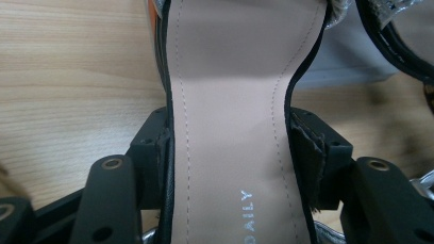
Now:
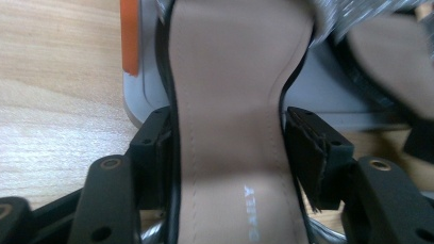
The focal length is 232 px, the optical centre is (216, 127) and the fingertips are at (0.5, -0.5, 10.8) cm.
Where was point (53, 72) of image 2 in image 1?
[107, 61]
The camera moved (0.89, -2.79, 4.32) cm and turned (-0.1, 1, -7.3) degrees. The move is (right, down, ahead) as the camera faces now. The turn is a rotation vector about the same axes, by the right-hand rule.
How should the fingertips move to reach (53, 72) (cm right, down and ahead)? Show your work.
Same point in image 1: (107, 61)
Lens distortion: small
Corrected for the turn = (107, 61) rotated by (0.1, -1, 7.3) degrees = (111, 46)
Disparity in x = 111 - 53 = 58 px
Pixels from centre = 111 - 216 = -105 px
Depth = (focal length × move right - pixels from centre × move ahead) / disparity = (232 × 0.89 - (-105) × 4.32) / 58 = (206.48 - (-453.6)) / 58 = 660.08 / 58 = 11.4 cm
Right of the camera = (x - centre x) × depth / focal length = (53 - 216) × 11.4 / 232 = -8.0 cm
Down from the camera = (y - centre y) × depth / focal length = (72 - 127) × 11.4 / 232 = -2.7 cm
Offset = (right, down, depth) - fingertips = (-8.0, -2.7, 11.4) - (0.5, -0.5, 10.8) = (-8.5, -2.2, 0.6) cm
Between the fingers? no
